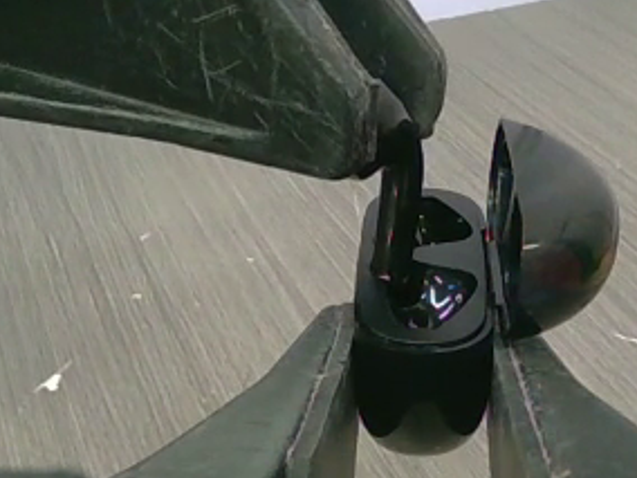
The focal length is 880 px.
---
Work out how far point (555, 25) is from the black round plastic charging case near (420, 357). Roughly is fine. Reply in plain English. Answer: Roughly 72cm.
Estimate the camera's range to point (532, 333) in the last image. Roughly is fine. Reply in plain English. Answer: Close to 12cm.
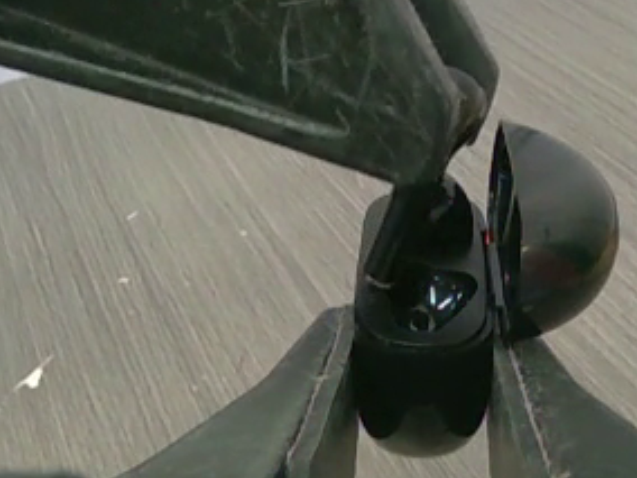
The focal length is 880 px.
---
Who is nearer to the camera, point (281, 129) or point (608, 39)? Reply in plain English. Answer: I'd say point (281, 129).
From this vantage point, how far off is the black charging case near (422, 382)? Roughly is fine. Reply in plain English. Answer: Around 12cm.
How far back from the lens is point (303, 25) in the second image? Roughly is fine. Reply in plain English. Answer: About 11cm from the camera.
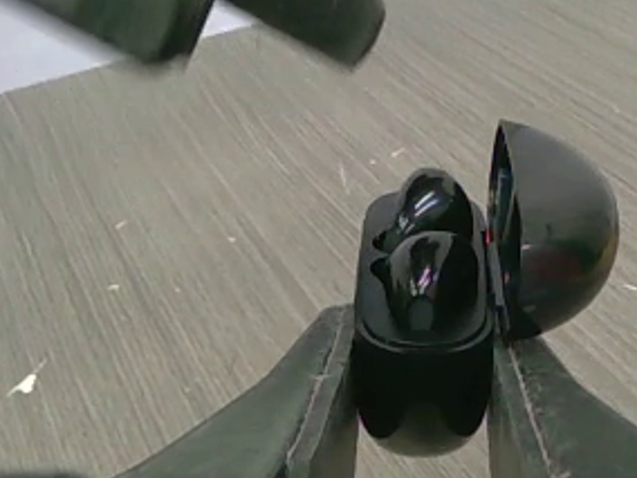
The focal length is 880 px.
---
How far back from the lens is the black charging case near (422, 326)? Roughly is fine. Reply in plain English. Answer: Depth: 12cm.
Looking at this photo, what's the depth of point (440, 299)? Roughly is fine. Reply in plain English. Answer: Point (440, 299) sits about 12cm away.
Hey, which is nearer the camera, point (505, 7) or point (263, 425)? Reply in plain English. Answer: It's point (263, 425).
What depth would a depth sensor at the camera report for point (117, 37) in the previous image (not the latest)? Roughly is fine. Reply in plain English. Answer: Estimated at 12cm.
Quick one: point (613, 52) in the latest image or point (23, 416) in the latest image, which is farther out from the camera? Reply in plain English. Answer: Point (613, 52) in the latest image sits farther back.
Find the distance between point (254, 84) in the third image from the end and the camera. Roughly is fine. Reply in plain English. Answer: 12cm.
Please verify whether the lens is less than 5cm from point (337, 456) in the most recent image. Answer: nope
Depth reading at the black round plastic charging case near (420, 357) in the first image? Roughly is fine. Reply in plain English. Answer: 12cm or so.
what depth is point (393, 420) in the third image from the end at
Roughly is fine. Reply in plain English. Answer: Depth: 13cm.
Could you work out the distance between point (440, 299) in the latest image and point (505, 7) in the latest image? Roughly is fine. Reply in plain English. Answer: 62cm
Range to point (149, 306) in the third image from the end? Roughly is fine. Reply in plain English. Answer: It's about 49cm away.
